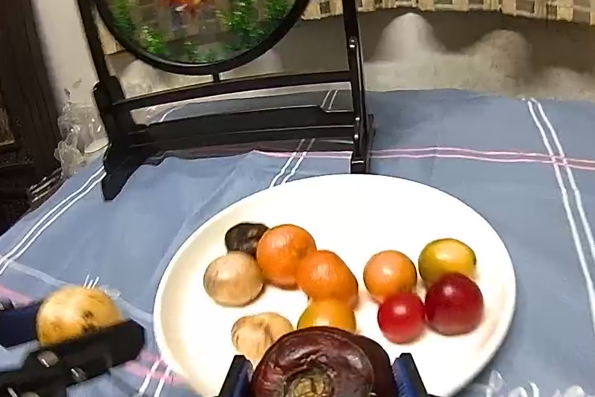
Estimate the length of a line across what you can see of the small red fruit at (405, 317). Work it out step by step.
Actual size ≈ 3.1 cm
Endpoints: (377, 317), (425, 317)
Apparent size = 425 - 377 = 48 px
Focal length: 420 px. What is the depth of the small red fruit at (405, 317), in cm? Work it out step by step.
Distance from the camera = focal length × actual size / apparent size = 420 × 3.1 / 48 = 27.1 cm
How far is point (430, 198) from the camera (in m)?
0.349
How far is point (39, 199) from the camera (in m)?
1.149
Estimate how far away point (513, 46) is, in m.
0.879
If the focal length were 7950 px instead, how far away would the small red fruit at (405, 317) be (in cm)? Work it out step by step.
Distance from the camera = focal length × actual size / apparent size = 7950 × 3.1 / 48 = 513.4 cm
